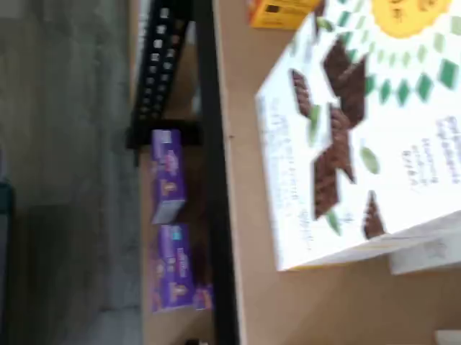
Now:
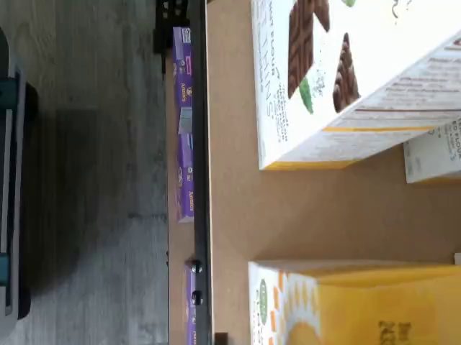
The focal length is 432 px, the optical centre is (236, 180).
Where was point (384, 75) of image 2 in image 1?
[407, 223]
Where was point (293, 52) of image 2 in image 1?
[317, 189]
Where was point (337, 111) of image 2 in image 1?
[367, 238]
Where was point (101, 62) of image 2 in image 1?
[74, 159]
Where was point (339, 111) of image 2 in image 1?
[368, 239]
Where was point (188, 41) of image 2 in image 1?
[169, 141]
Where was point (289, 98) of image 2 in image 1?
[314, 220]
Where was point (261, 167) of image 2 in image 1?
[279, 268]
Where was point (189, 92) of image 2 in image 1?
[171, 187]
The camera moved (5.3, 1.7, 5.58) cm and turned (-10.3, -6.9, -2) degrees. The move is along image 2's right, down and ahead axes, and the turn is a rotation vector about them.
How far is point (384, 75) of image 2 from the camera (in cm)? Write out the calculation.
Same point in image 1: (407, 223)
Lens distortion: small
With the camera's turn undone = (407, 223) rotated by (10.3, 6.9, 2) degrees = (470, 152)
Shift in x = 470 - 384 = 86 px
Pixels from centre = 470 - 236 = 234 px
Depth = (focal length · move right - pixels from centre · move ahead) / shift = (432 · 5.3 - 234 · 5.58) / 86 = (2289.6 - 1305.72) / 86 = 983.88 / 86 = 11.4 cm
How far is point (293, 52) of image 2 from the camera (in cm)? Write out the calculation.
Same point in image 1: (317, 189)
Lens distortion: small
With the camera's turn undone = (317, 189) rotated by (10.3, 6.9, 2) degrees = (375, 114)
Shift in x = 375 - 293 = 82 px
Pixels from centre = 375 - 236 = 139 px
Depth = (focal length · move right - pixels from centre · move ahead) / shift = (432 · 5.3 - 139 · 5.58) / 82 = (2289.6 - 775.62) / 82 = 1513.98 / 82 = 18.5 cm
